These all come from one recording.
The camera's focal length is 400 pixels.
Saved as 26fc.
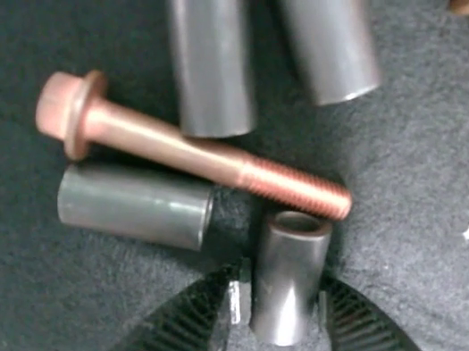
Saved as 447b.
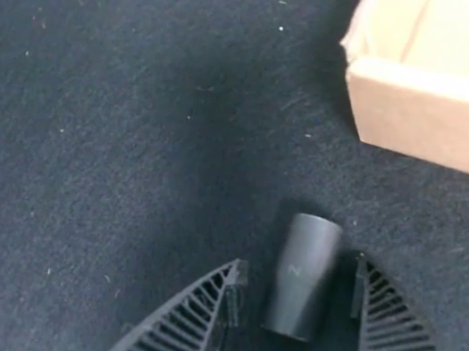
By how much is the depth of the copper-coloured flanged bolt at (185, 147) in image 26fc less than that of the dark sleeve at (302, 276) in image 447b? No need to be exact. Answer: 2cm.
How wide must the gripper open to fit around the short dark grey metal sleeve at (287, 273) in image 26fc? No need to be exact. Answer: Approx. 2cm.
